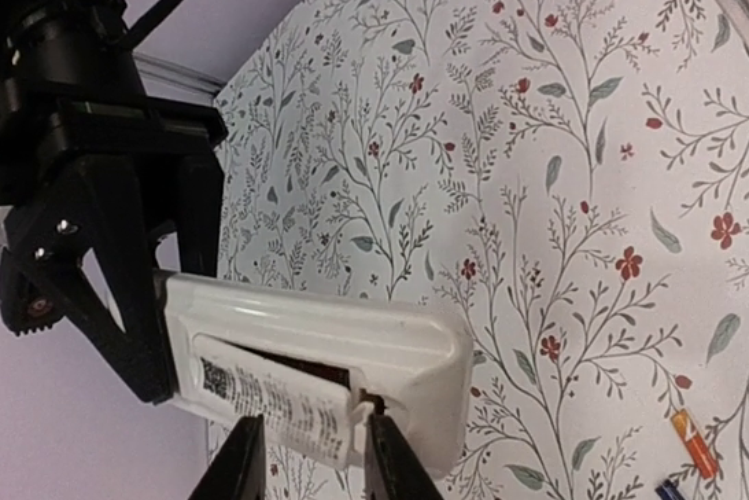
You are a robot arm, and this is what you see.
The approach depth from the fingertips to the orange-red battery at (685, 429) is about 1.9 inches.
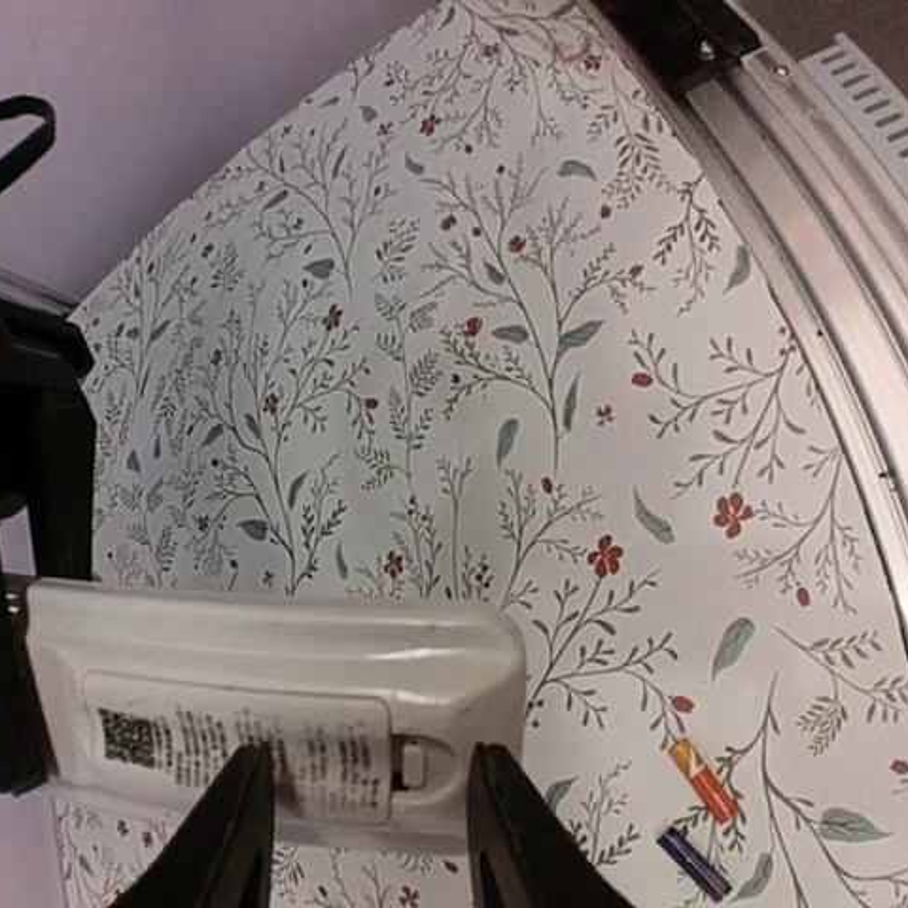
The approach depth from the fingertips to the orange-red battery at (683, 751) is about 3.9 inches.
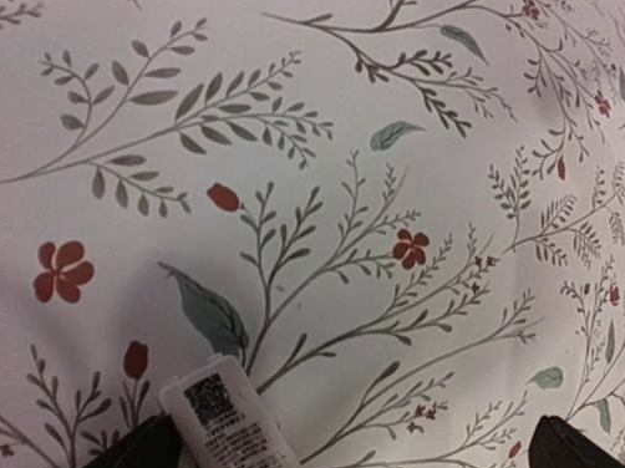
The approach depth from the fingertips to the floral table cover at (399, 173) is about 2.9 inches.
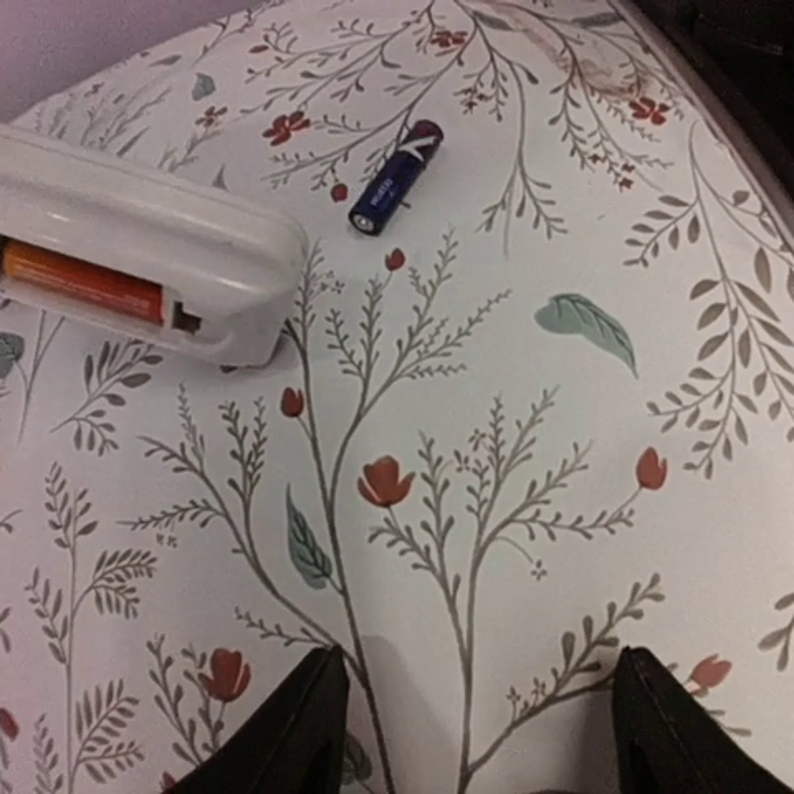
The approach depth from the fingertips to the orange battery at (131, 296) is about 1.5 inches.
